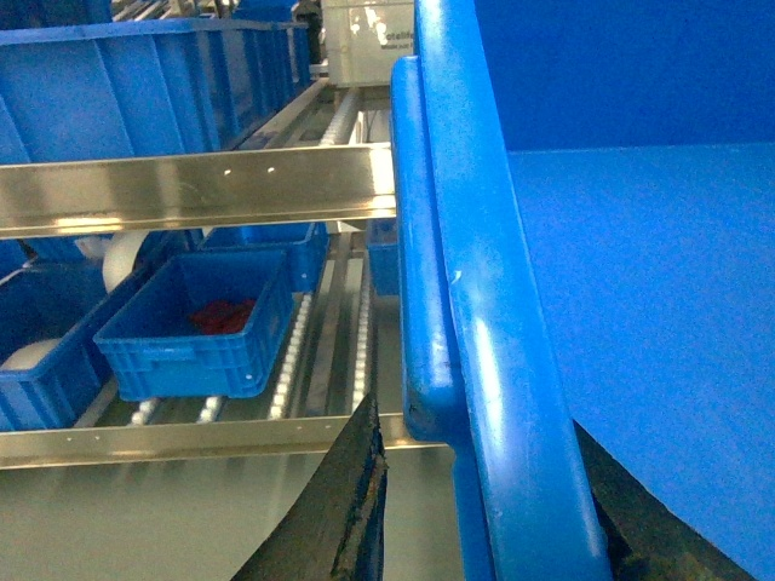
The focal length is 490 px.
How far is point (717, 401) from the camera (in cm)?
23.9
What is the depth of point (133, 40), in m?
0.57
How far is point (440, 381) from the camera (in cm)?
8.3
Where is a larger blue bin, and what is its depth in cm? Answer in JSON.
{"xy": [119, 90], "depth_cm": 60.0}
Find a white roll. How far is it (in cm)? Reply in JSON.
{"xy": [125, 245], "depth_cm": 125.3}
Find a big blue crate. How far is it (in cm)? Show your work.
Location: (160, 357)
Edges: (104, 327), (287, 323)
Size in the image = sqrt((287 - 104)^2 + (327 - 323)^2) = 183 px
Real size ≈ 40.1 cm
Depth = focal length * real size / size in the image = 490 * 40.1 / 183 = 107.4 cm
